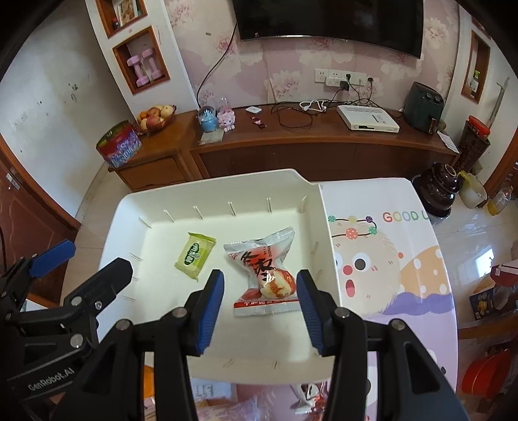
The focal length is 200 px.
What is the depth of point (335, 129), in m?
0.887
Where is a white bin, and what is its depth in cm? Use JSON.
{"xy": [259, 350], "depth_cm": 21.5}
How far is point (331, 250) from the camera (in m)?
0.187
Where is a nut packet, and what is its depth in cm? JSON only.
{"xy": [195, 253], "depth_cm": 28.4}
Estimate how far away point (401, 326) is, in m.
0.060
